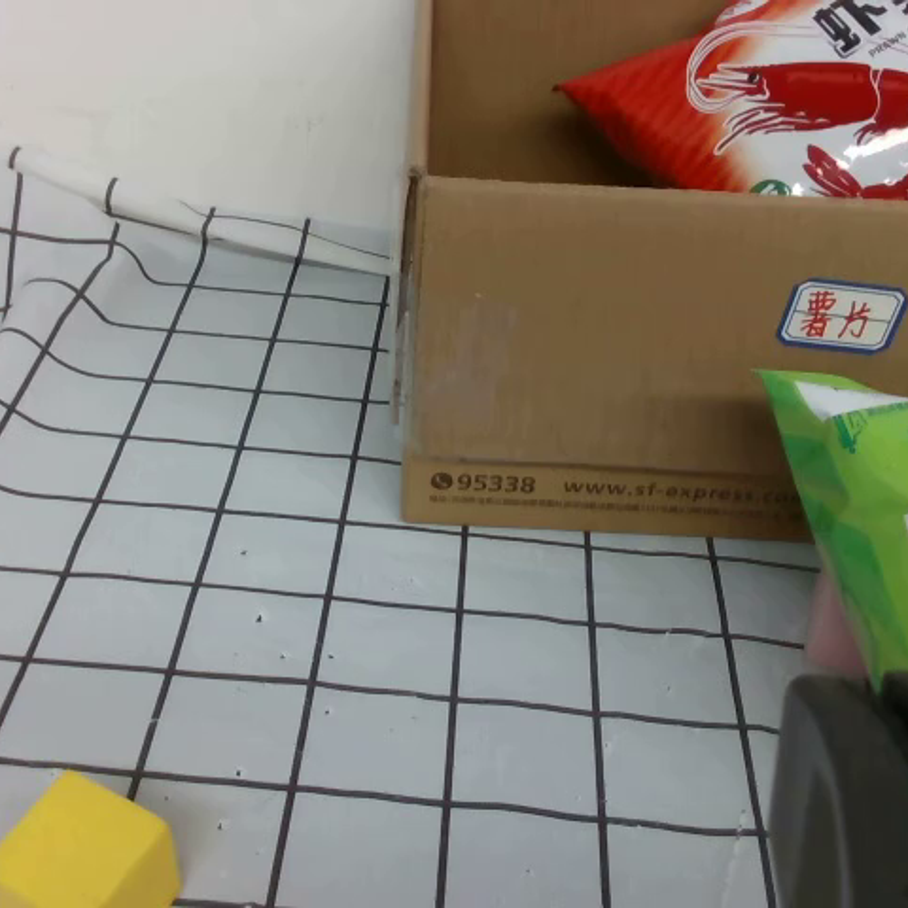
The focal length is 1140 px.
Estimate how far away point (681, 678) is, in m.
0.409
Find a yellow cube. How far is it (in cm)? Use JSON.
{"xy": [86, 850], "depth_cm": 31.0}
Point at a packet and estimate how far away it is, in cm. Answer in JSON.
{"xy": [842, 99], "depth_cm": 45.8}
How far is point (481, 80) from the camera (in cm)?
55.6
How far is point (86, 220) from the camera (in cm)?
61.5
